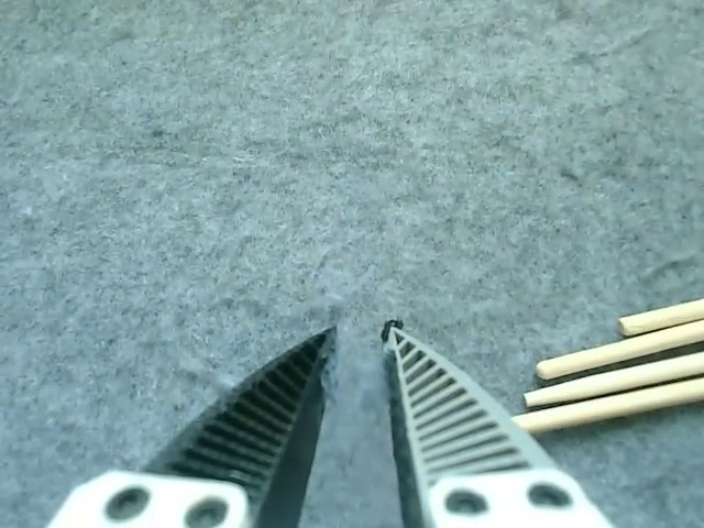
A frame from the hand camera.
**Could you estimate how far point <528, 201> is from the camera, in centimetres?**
17.7

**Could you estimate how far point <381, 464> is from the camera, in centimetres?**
15.3

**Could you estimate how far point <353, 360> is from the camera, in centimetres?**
16.5

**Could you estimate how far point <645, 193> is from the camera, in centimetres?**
17.2

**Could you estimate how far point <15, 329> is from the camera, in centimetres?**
18.9

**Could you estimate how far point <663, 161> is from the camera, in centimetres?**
17.5

